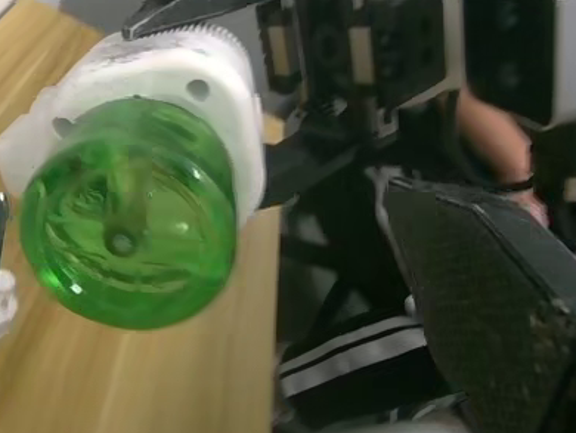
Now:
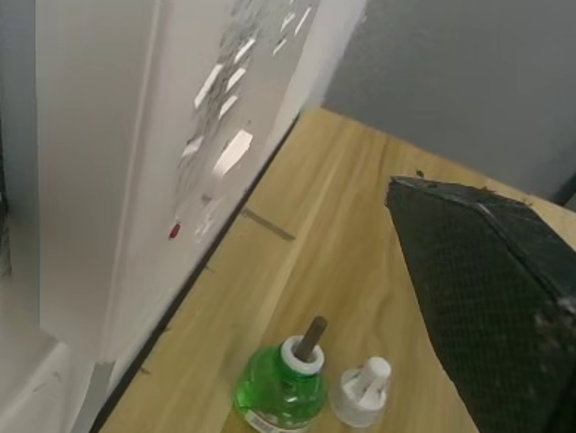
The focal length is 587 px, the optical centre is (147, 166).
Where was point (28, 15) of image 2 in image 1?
out of view
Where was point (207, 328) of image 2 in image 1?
out of view
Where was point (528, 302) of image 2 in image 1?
on the gripper
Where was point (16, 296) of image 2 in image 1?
out of view
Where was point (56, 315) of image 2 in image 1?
out of view
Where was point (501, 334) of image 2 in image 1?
on the gripper
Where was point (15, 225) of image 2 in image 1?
out of view
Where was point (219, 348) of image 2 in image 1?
out of view
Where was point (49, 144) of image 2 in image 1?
out of view
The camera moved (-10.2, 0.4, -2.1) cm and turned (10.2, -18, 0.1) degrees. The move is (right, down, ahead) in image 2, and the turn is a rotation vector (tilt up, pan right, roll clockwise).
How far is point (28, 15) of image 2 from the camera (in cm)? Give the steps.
Same point in image 1: out of view, so can't triangulate
Depth ≈ 7.7 cm
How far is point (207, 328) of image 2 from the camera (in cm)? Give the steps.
Same point in image 1: out of view, so can't triangulate
Depth ≈ 35.1 cm
